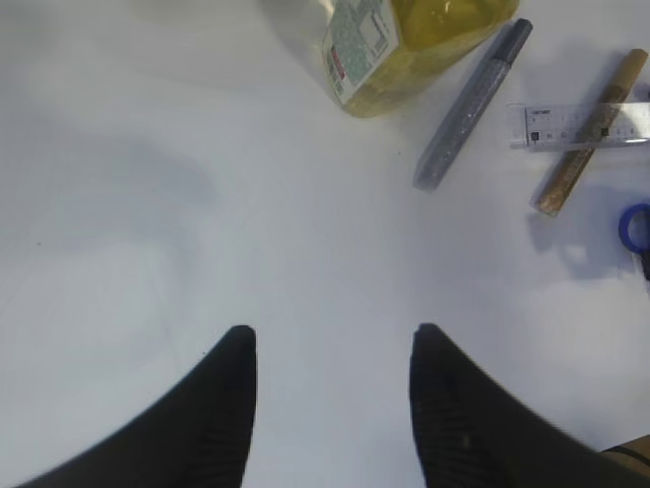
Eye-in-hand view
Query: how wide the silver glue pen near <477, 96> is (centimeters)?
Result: 1.9 cm
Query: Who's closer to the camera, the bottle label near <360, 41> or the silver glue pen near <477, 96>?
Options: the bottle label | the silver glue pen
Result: the bottle label
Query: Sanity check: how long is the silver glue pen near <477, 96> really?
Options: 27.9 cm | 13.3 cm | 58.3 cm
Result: 13.3 cm
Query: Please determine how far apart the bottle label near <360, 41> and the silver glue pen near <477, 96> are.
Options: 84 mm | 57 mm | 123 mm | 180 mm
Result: 123 mm
